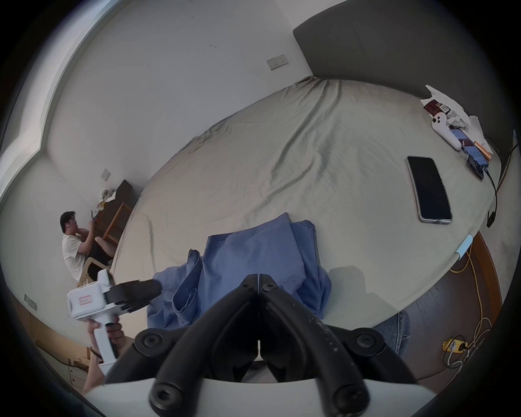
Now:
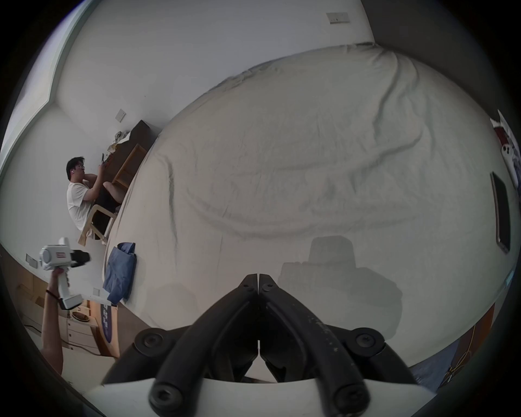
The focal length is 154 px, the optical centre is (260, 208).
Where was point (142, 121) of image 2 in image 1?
[125, 181]
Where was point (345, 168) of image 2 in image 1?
[246, 213]
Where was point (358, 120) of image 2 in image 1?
[264, 171]
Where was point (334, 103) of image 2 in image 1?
[253, 160]
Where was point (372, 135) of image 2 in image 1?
[271, 181]
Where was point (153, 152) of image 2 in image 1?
[137, 211]
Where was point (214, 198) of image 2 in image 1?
[177, 245]
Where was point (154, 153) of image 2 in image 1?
[138, 212]
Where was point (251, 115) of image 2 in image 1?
[201, 180]
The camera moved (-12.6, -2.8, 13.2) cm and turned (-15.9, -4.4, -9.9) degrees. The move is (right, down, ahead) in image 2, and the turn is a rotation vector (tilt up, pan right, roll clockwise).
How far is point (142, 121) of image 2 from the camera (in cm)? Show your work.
Same point in image 1: (125, 181)
Lens distortion: too large to triangulate
Depth ≈ 113.8 cm
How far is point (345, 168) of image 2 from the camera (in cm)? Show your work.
Same point in image 1: (246, 213)
Lens distortion: too large to triangulate
Depth ≈ 20.4 cm
